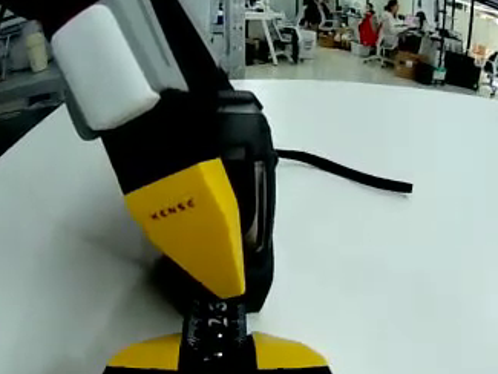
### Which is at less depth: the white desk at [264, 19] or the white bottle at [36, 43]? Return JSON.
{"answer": "white bottle"}

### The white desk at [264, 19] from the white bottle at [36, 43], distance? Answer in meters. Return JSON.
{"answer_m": 3.497}

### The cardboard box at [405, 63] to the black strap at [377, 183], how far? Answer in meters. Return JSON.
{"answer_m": 4.631}

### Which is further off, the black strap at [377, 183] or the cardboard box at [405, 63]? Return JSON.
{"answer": "cardboard box"}

